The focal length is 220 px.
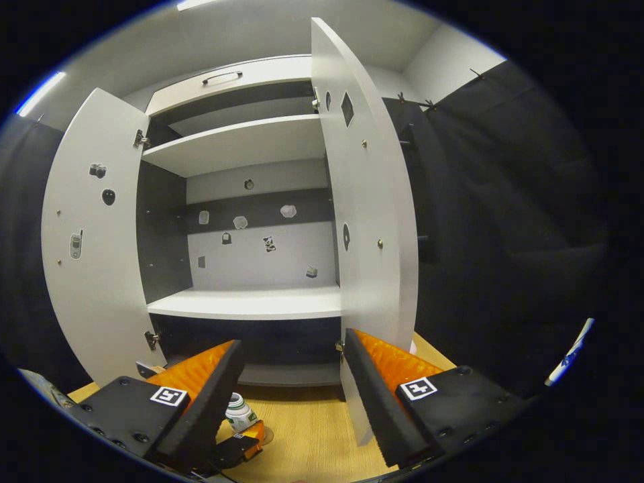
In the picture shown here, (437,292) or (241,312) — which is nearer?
(241,312)

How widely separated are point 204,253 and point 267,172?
0.418 m

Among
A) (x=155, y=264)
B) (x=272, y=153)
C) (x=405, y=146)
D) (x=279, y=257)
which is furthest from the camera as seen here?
(x=405, y=146)

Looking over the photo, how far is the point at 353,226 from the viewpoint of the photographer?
278 millimetres

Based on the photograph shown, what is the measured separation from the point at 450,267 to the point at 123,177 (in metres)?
1.266

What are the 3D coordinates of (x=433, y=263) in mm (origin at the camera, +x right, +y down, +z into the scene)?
(519, 111, 891)

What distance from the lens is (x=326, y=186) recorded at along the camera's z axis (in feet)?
2.401

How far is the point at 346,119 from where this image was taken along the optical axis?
8.81 inches

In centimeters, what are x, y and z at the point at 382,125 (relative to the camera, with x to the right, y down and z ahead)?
(5.3, -10.6, 14.7)

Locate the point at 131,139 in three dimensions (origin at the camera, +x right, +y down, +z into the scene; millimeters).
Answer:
(-470, -312, 326)

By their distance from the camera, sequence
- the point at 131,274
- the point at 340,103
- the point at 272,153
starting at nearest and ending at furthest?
the point at 340,103 < the point at 131,274 < the point at 272,153

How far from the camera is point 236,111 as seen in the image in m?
0.501

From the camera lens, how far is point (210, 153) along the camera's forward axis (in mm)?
501

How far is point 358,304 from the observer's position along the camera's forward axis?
0.889 feet

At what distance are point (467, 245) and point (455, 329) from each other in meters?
0.486

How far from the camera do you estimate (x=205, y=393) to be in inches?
2.51

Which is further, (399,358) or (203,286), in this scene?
(203,286)

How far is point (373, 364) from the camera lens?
97 mm

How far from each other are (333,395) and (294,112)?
100.6 centimetres

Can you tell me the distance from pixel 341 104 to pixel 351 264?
0.252 meters

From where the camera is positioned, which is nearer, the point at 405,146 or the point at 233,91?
the point at 233,91

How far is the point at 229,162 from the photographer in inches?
23.40

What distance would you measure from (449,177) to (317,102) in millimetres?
801
